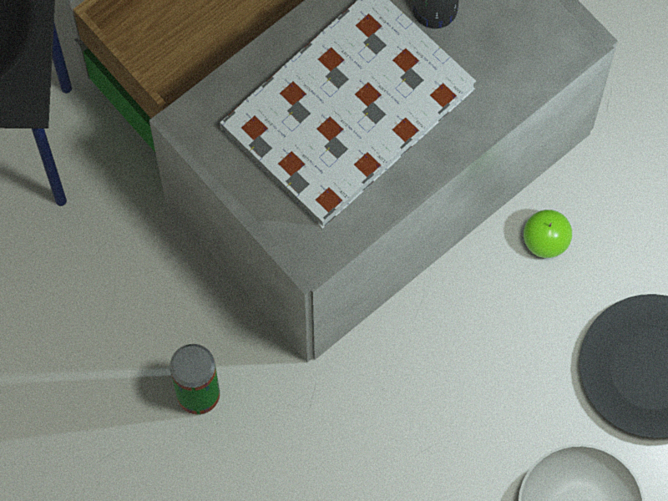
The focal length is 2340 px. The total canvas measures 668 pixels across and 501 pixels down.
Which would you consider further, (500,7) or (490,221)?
(490,221)

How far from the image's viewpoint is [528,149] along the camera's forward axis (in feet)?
9.193

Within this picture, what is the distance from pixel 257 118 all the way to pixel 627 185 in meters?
0.546

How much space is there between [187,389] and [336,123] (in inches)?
14.29

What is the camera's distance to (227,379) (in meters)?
2.869

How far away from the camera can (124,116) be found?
295.3 cm

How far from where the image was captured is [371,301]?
2.846m

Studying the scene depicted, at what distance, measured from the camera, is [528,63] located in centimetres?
270.7

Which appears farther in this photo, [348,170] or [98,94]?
[98,94]

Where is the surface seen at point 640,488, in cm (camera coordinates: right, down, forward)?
(36.5, 28.4, 278.6)

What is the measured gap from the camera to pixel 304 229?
2642 mm

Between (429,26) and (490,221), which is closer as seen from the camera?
(429,26)

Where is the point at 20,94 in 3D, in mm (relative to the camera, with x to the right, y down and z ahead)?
(-357, -177, 2666)

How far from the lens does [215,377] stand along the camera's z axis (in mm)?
2769

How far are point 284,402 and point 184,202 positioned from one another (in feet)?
0.898

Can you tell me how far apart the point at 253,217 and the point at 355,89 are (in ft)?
0.617

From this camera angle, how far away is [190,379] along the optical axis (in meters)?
2.730

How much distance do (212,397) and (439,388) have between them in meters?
0.281

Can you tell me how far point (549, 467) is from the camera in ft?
9.231

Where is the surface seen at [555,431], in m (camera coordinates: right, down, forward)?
(0.270, 0.220, 2.848)

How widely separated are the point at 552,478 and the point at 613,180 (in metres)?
0.397
